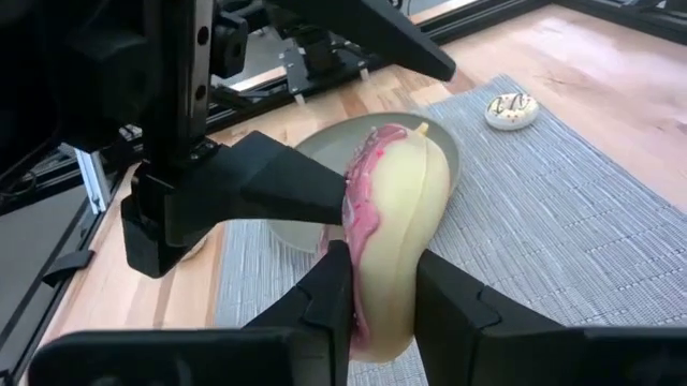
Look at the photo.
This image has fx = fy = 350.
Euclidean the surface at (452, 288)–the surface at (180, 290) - 321 millimeters.
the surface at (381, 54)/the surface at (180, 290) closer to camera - The surface at (381, 54).
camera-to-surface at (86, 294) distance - 368 millimeters.
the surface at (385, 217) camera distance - 91 millimeters.
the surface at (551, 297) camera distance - 224 millimeters.
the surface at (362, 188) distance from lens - 99 millimeters.
